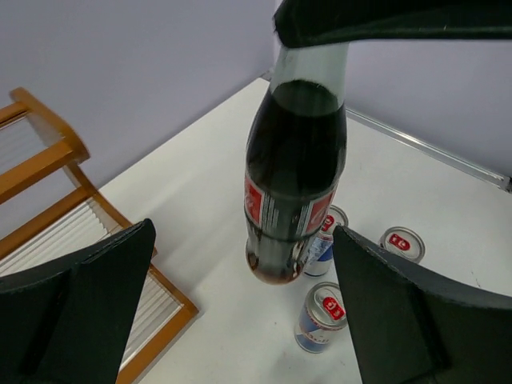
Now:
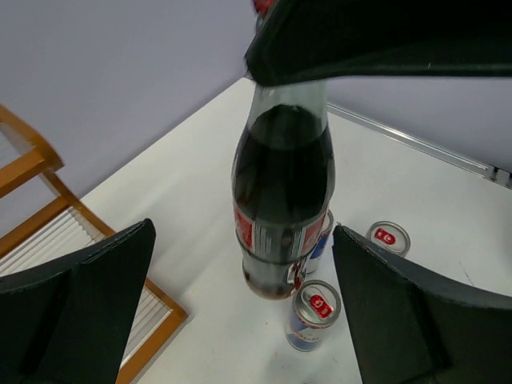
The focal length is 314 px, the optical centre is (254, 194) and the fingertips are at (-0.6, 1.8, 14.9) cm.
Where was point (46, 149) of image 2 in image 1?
[75, 140]
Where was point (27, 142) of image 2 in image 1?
[57, 133]
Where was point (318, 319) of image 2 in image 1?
[330, 321]
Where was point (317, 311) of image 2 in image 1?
[329, 313]
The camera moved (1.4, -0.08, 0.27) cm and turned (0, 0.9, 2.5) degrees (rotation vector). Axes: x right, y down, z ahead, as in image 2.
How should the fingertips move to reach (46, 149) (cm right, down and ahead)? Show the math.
Match in image 1: (75, 140)
Lens distortion: small
With the camera's turn undone = (75, 140) rotated by (0, -0.9, -2.5) degrees = (66, 148)
Disparity in x = 66 − 46 = 20 px
Pixels from centre = 66 − 254 = -188 px
Depth = (focal length × move right − pixels from centre × move ahead) / disparity = (314 × 1.4 − (-188) × 0.27) / 20 = (439.6 − (-50.76)) / 20 = 490.36 / 20 = 24.5 cm
Right of the camera ≈ -16.4 cm
Down from the camera ≈ -3.6 cm
From the fingertips = (right, down, depth) − fingertips = (-16.4, -3.6, 24.5) − (-0.6, 1.8, 14.9) = (-15.8, -5.4, 9.6) cm
Between the fingers? no
